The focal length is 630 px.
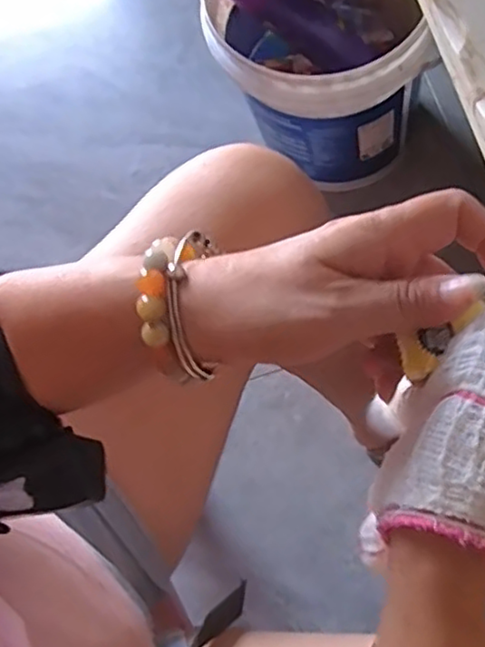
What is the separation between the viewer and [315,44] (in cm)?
74.4

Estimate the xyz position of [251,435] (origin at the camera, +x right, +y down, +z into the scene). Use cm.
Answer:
(1.8, 14.0, 80.3)

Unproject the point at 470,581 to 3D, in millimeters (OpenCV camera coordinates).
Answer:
(85, 96, 223)

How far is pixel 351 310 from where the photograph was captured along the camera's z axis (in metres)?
0.227

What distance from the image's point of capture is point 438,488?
0.718 ft

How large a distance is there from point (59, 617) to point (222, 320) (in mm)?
169

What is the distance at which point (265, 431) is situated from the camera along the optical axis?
31.61 inches

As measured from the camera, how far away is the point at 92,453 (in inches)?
11.76

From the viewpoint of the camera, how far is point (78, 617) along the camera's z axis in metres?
0.317

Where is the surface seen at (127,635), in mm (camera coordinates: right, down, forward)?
(-54, 156, 331)

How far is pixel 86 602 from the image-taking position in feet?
1.075

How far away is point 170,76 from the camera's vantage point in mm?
996

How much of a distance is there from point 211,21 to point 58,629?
0.656m

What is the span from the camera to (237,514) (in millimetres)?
799
